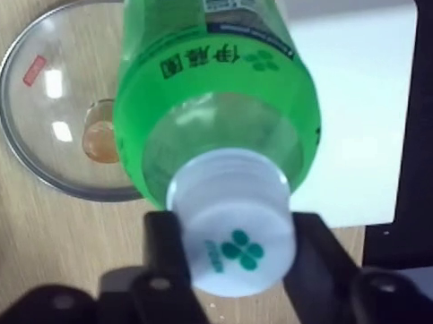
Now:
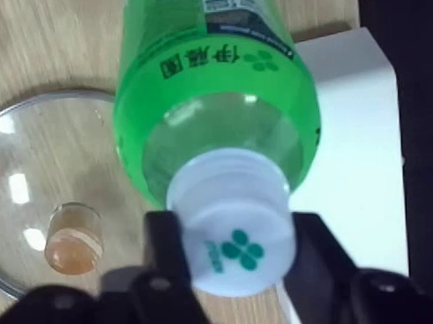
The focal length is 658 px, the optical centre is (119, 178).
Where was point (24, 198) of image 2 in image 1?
[62, 92]
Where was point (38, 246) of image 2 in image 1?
[68, 138]
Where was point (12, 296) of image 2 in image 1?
[42, 179]
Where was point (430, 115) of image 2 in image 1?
out of view
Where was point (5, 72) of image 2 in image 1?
out of view
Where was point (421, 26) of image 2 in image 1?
out of view
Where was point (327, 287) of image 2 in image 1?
on the gripper
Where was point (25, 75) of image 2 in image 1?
out of view
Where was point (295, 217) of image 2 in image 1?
on the gripper
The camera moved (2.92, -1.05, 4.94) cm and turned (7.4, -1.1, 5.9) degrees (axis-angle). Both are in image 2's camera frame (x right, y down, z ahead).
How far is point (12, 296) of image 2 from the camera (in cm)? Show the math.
In image 1: (42, 179)
Lens distortion: small
Without the rotation = (42, 179) rotated by (-7.4, 1.1, -5.9) degrees = (59, 272)
Shift in x = 59 − 12 = 47 px
Pixels from centre = 59 − 119 = -60 px
Depth = (focal length × move right − pixels from centre × move ahead) / shift = (658 × 2.92 − (-60) × 4.94) / 47 = (1921.36 − (-296.4)) / 47 = 2217.76 / 47 = 47.2 cm
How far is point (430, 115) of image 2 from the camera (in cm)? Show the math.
In image 1: out of view, so can't triangulate
Estimated depth ≈ 128.0 cm
